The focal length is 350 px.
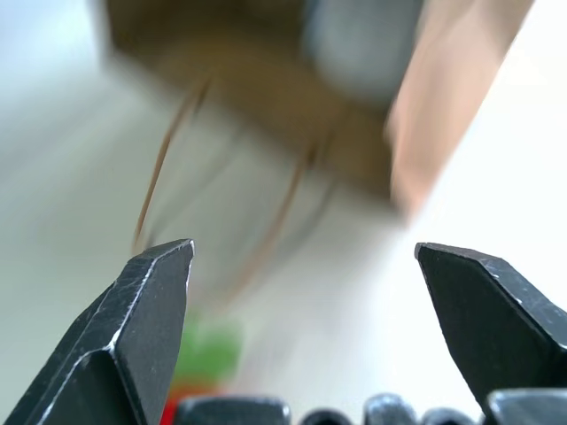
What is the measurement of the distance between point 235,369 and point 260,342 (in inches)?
0.61

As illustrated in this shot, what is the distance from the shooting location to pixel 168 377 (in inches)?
2.90

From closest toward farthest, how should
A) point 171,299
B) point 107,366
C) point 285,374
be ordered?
1. point 107,366
2. point 171,299
3. point 285,374

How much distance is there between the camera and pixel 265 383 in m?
0.148

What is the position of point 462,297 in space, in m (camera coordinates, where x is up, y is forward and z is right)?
(-0.020, 0.081, 0.043)

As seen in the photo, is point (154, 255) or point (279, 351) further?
point (279, 351)

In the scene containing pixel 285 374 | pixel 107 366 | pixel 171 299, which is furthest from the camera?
pixel 285 374

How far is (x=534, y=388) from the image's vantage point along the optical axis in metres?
0.060

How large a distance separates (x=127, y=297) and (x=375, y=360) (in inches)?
4.43

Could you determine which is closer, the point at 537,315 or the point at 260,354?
the point at 537,315

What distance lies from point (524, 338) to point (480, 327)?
0.012 meters

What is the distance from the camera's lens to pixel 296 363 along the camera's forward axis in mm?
150

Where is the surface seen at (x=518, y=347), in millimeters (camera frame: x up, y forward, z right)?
(-25, 64, 44)

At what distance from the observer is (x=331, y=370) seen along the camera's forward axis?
14.6cm

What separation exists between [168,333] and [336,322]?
95 millimetres

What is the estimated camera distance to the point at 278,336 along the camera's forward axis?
0.156 m

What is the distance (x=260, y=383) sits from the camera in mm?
148

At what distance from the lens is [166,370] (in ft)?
0.240

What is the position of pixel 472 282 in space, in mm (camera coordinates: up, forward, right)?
(-16, 77, 43)

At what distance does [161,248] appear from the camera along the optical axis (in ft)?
0.294

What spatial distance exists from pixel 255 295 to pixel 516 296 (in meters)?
0.117

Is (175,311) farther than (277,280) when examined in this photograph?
No
